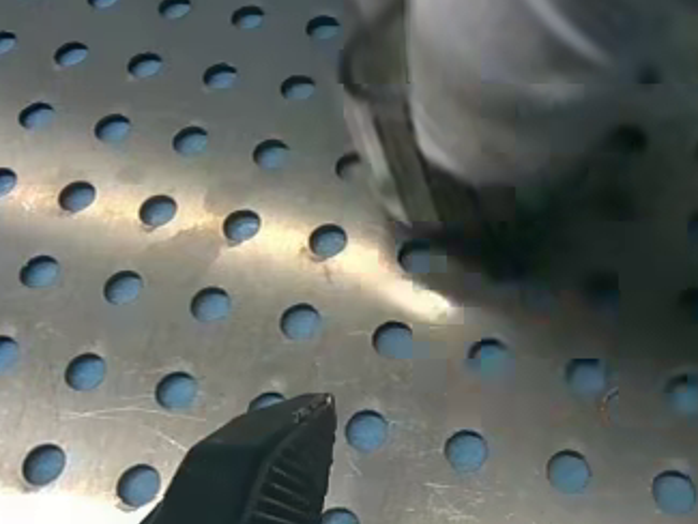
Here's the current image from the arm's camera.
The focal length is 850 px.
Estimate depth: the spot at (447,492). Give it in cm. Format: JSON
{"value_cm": 14.1}
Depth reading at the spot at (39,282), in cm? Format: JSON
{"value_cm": 17.6}
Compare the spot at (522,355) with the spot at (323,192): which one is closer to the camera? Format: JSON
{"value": "spot at (522,355)"}
